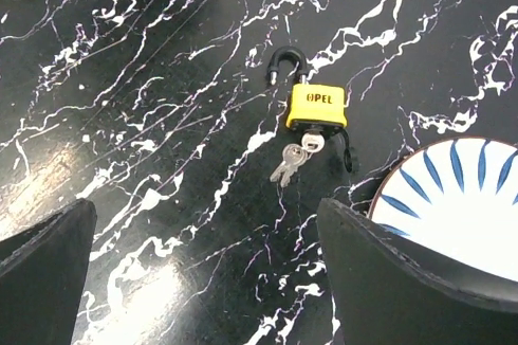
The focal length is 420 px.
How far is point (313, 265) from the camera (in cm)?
35.8
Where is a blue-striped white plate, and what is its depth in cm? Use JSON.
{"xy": [466, 198], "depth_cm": 36.4}
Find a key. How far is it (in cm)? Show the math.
Position in the image: (295, 156)
Opposite edges: (274, 181), (300, 147)
Apparent size = sqrt((300 - 274)**2 + (181 - 147)**2) = 43 px
True size ~ 3.9 cm
Depth = focal length * true size / apparent size = 420 * 3.9 / 43 = 38.1 cm
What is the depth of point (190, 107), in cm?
38.0
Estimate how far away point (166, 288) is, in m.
0.351
